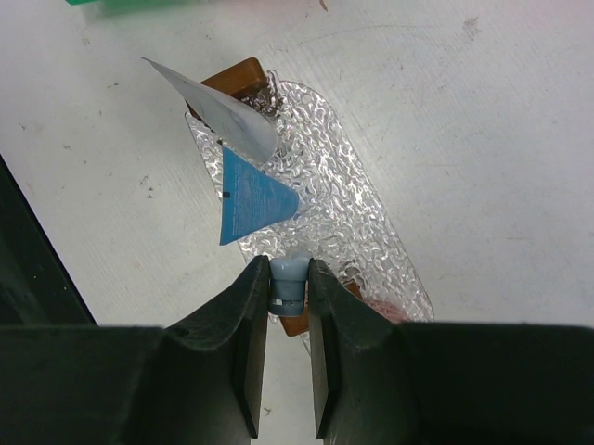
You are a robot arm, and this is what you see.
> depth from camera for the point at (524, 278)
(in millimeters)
311 mm or so.
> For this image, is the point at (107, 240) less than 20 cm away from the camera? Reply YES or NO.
NO
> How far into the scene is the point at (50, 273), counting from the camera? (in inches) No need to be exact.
The point at (50, 273) sits about 14 in away.
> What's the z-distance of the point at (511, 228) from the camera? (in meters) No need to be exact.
The point at (511, 228) sits about 0.31 m away.
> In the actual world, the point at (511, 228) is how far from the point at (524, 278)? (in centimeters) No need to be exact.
About 4 cm apart.
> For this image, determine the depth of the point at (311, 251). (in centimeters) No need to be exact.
33 cm or so.
